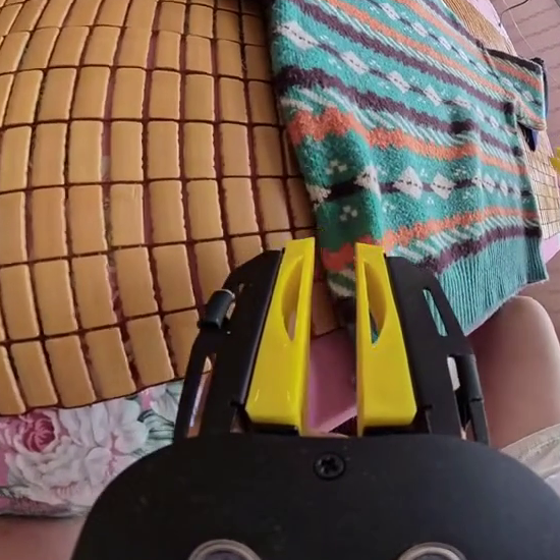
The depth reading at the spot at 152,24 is 16.4 centimetres.
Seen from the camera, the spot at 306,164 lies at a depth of 20.0 centimetres.
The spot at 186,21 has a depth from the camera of 17.7 centimetres.
